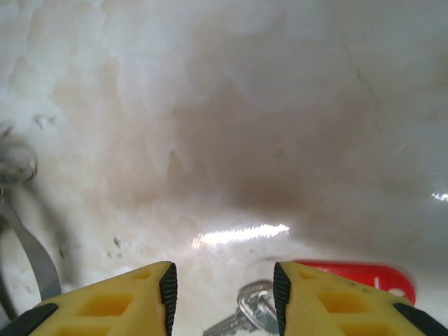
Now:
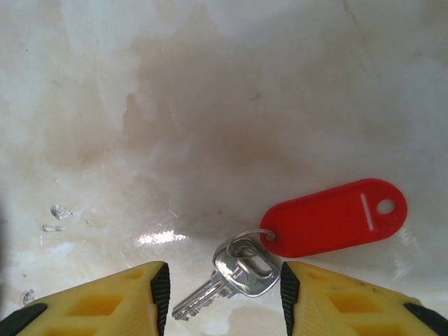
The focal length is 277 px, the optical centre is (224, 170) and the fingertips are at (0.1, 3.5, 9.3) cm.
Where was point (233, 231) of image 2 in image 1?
[262, 268]
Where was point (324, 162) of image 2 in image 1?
[344, 212]
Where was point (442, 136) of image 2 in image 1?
out of view
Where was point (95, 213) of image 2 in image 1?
[148, 245]
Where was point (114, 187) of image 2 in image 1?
[162, 225]
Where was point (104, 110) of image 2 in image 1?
[152, 164]
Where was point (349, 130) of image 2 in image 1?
[368, 184]
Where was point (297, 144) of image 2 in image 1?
[319, 196]
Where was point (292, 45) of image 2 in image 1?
[310, 110]
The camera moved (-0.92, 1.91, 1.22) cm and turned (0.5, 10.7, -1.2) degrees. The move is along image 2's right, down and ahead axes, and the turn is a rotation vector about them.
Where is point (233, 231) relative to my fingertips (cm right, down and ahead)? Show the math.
Same point in image 1: (262, 268)
Lens distortion: small
With the camera's turn undone = (262, 268) rotated by (-0.5, -10.7, 1.2) degrees = (208, 270)
Parallax in y = 270 - 231 = 39 px
Pixels from centre = 270 - 170 = 100 px
Depth = (focal length * move down - pixels from centre * move ahead) / parallax = (277 * 1.91 - 100 * 1.22) / 39 = (529.07 - 122) / 39 = 407.07 / 39 = 10.4 cm
Right of the camera = (x - centre x) * depth / focal length = (233 - 224) * 10.4 / 277 = 0.3 cm
Down from the camera = (y - centre y) * depth / focal length = (231 - 170) * 10.4 / 277 = 2.3 cm
From the fingertips = (right, down, depth) - fingertips = (0.3, 2.3, 10.4) - (0.1, 3.5, 9.3) = (0.2, -1.2, 1.1) cm
Is that point where the fingertips would close? no
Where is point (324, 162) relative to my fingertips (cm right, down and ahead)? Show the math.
Same point in image 1: (344, 212)
Lens distortion: small
With the camera's turn undone = (344, 212) rotated by (-0.5, -10.7, 1.2) degrees = (286, 214)
Parallax in y = 214 - 162 = 52 px
Pixels from centre = 214 - 170 = 44 px
Depth = (focal length * move down - pixels from centre * move ahead) / parallax = (277 * 1.91 - 44 * 1.22) / 52 = (529.07 - 53.68) / 52 = 475.39 / 52 = 9.1 cm
Right of the camera = (x - centre x) * depth / focal length = (324 - 224) * 9.1 / 277 = 3.3 cm
Down from the camera = (y - centre y) * depth / focal length = (162 - 170) * 9.1 / 277 = -0.3 cm
From the fingertips = (right, down, depth) - fingertips = (3.3, -0.3, 9.1) - (0.1, 3.5, 9.3) = (3.2, -3.8, -0.2) cm
Is that point where the fingertips would close? no
